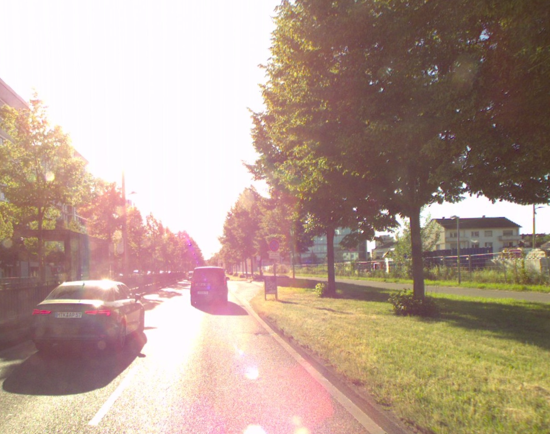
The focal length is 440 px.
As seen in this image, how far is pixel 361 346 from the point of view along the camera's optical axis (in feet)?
25.4

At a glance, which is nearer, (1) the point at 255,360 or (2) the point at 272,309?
(1) the point at 255,360

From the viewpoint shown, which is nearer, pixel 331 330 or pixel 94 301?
pixel 94 301

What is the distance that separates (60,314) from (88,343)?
2.30ft

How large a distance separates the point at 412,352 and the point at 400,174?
8186mm

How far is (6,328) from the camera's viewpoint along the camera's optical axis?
30.0 feet

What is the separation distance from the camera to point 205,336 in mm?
10134

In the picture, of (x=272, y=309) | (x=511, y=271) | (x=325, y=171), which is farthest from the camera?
(x=511, y=271)

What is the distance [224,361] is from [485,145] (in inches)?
253

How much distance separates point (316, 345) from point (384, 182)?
29.6 feet

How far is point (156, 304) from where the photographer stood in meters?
19.3

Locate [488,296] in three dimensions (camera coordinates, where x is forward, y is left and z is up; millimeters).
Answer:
(19477, -8514, -3348)

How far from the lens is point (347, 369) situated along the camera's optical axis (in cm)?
597

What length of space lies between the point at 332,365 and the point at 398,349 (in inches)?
54.7

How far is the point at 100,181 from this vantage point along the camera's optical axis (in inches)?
876

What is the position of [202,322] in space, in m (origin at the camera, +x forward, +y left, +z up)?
(13.06, 2.27, -3.20)

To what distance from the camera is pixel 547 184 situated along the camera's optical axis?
1364 cm

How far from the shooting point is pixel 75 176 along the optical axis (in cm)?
1494

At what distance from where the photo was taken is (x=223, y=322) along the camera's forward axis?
43.1 feet

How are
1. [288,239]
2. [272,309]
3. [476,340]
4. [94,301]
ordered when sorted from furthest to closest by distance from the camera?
[288,239], [272,309], [476,340], [94,301]

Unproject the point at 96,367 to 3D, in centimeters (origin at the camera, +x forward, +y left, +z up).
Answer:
(641, 286, -237)

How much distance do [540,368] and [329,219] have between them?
17.4 metres
